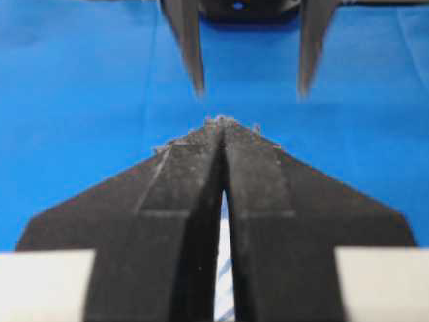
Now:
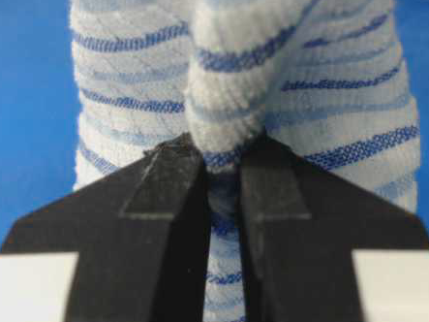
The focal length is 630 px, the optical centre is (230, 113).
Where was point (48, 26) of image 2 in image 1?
[91, 39]
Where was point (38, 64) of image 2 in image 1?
[86, 61]
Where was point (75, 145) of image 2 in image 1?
[116, 105]
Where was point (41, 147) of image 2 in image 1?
[92, 107]
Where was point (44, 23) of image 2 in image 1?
[88, 38]
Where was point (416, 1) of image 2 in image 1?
[361, 12]
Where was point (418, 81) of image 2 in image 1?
[363, 58]
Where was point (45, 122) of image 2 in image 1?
[94, 93]
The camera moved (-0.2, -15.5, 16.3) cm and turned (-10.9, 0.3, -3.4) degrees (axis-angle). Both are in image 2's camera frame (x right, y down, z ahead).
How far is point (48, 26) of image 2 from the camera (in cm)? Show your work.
Match in image 1: (91, 39)
Lens distortion: small
Without the rotation = (91, 39) rotated by (10.9, -0.3, 3.4) degrees = (90, -96)
Disparity in y = -96 - 26 = -122 px
Pixels from centre = -96 - 113 = -209 px
Depth = (focal length × move down - pixels from centre × move ahead) / disparity = (630 × (-15.5) - (-209) × 16.3) / (-122) = (-9765 - (-3406.7)) / (-122) = -6358.3 / (-122) = 52.1 cm
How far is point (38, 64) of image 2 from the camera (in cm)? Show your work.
Match in image 1: (86, 61)
Lens distortion: small
Without the rotation = (86, 61) rotated by (10.9, -0.3, 3.4) degrees = (84, -72)
Disparity in y = -72 - 64 = -136 px
Pixels from centre = -72 - 113 = -185 px
Depth = (focal length × move down - pixels from centre × move ahead) / disparity = (630 × (-15.5) - (-185) × 16.3) / (-136) = (-9765 - (-3015.5)) / (-136) = -6749.5 / (-136) = 49.6 cm
